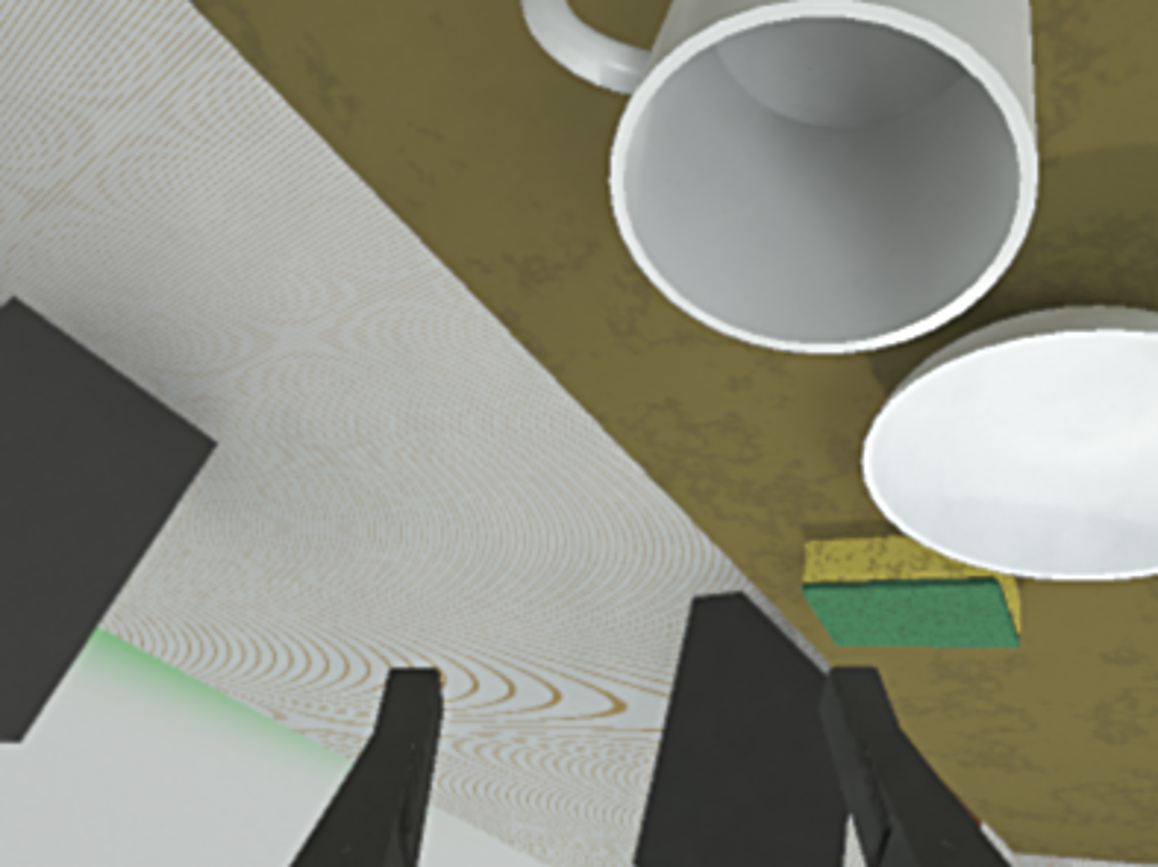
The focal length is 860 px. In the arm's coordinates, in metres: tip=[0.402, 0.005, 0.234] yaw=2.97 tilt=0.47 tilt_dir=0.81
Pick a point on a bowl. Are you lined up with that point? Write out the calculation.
Bowl: pixel (1094, 445)
Spot straight below the gripper: (792, 60)
Offset right in the image ≈ 0.158 m
Offset up in the image ≈ -0.143 m
Image right, in the arm's axes = (cos(yaw), sin(yaw)) = (cos(2.97), sin(2.97)) = (-0.985, 0.171)
Image up, in the arm's axes = (-sin(yaw), cos(yaw)) = (-0.171, -0.985)
Move = offset right · image right + offset up · image up = 0.158 · (-0.985, 0.171) + (-0.143) · (-0.171, -0.985) = (-0.131, 0.168) m
Goal = tip + move = (0.402, 0.005) + (-0.131, 0.168) = (0.271, 0.173) m
Distance to move = √((-0.131)² + 0.168²) = 0.213 m
Lined up (within 0.02 m)? 0.213 ≥ 0.02, so no
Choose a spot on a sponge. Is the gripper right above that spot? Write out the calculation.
Sponge: pixel (906, 595)
Spot straight below the gripper: (792, 60)
Offset right in the image ≈ 0.114 m
Offset up in the image ≈ -0.251 m
Image right, in the arm's axes = (cos(yaw), sin(yaw)) = (cos(2.97), sin(2.97)) = (-0.985, 0.171)
Image up, in the arm's axes = (-sin(yaw), cos(yaw)) = (-0.171, -0.985)
Move = offset right · image right + offset up · image up = 0.114 · (-0.985, 0.171) + (-0.251) · (-0.171, -0.985) = (-0.069, 0.267) m
Goal = tip + move = (0.402, 0.005) + (-0.069, 0.267) = (0.333, 0.272) m
Distance to move = √((-0.069)² + 0.267²) = 0.276 m
Lined up (within 0.02 m)? 0.276 ≥ 0.02, so no
